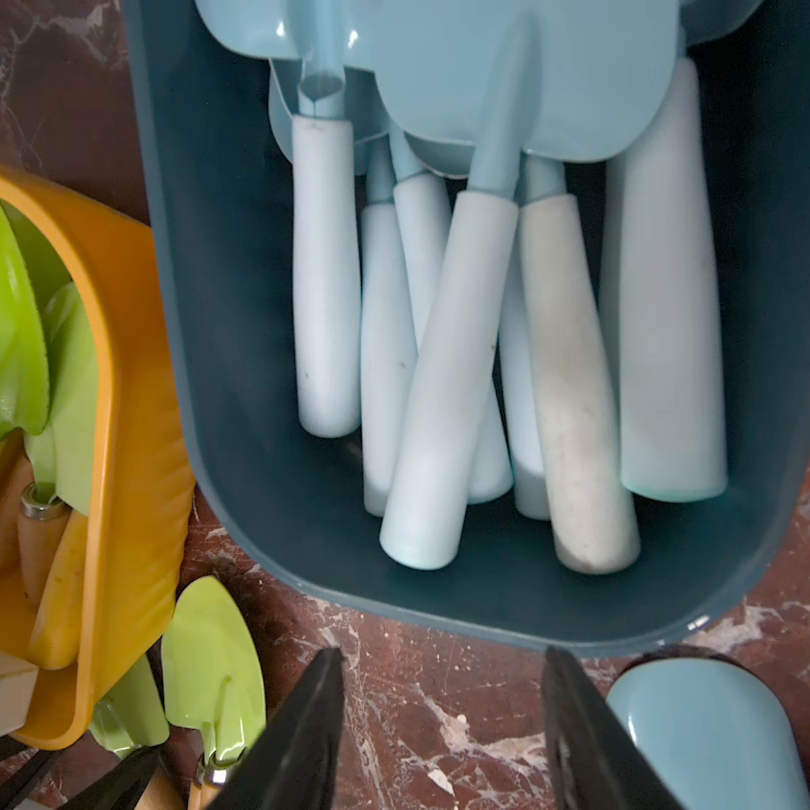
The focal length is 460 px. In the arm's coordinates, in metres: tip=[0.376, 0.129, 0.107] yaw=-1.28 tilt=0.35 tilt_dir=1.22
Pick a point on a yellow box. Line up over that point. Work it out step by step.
Yellow box: pixel (150, 496)
Going straight down, the gripper lands at: (506, 491)
Offset right in the picture ≈ -0.150 m
Offset up in the picture ≈ -0.012 m
Picture right, in the arm's axes = (cos(yaw), sin(yaw)) = (cos(-1.28), sin(-1.28)) = (0.287, -0.958)
Picture up, in the arm's axes = (-sin(yaw), cos(yaw)) = (0.958, 0.287)
Move = offset right × picture right + offset up × picture up = -0.150 × (0.287, -0.958) + (-0.012) × (0.958, 0.287) = (-0.055, 0.140) m
Goal = tip + move = (0.376, 0.129) + (-0.055, 0.140) = (0.321, 0.269) m
Length of the move = √((-0.055)² + 0.140²) = 0.150 m
Lined up to begin with (within 0.02 m)? 0.150 ≥ 0.02, so no
